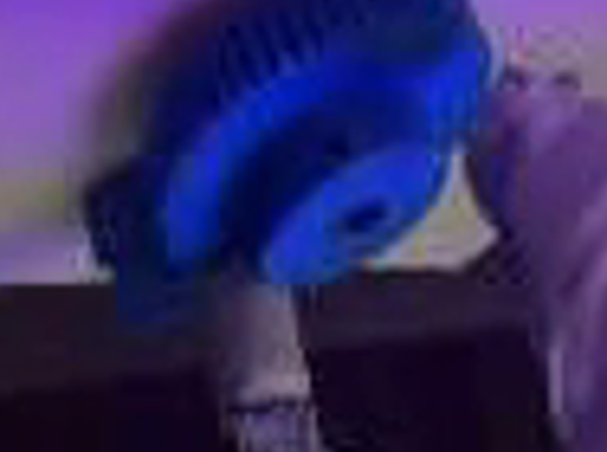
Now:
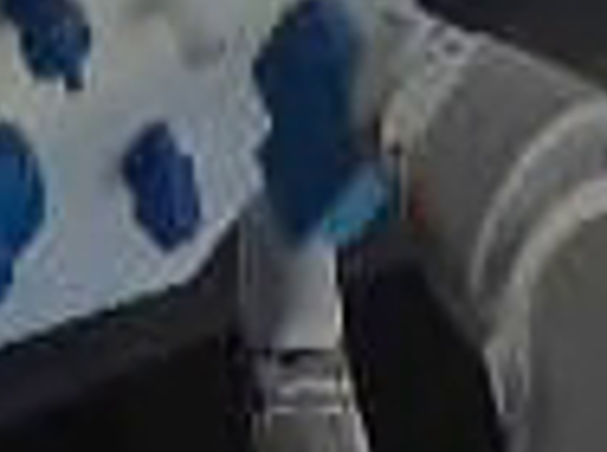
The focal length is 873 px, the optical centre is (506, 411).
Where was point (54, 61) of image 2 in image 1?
out of view
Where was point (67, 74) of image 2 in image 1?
out of view
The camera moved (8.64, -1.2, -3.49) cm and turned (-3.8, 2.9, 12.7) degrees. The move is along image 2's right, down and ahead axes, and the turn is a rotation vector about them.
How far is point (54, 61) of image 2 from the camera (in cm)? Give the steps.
Match in image 1: out of view, so can't triangulate
Estimated depth ≈ 14.5 cm
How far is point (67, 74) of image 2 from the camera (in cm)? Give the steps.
Match in image 1: out of view, so can't triangulate
Estimated depth ≈ 14.7 cm
